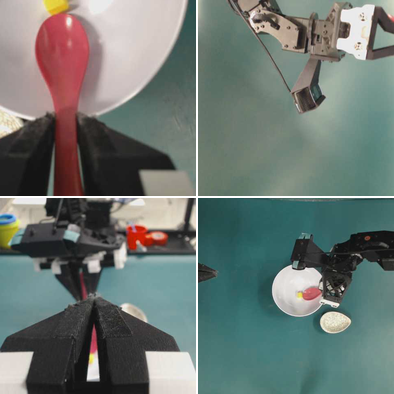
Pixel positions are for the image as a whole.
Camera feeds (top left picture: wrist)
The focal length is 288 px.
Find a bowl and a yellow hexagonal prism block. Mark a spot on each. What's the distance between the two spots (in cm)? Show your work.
Bowl: at (139, 76), depth ≈ 16.0 cm
Yellow hexagonal prism block: at (55, 4), depth ≈ 19.8 cm
Offset in the image plane ≈ 7.2 cm
Depth offset = 19.8 − 16.0 = 3.8 cm
Total distance = √(offset in the image plane² + depth offset²) = √(7.2² + 3.8²) = 8.1 cm
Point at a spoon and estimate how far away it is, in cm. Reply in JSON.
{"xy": [62, 55], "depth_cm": 18.1}
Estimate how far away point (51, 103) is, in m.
0.19
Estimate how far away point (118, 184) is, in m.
0.07
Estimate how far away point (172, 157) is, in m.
0.25
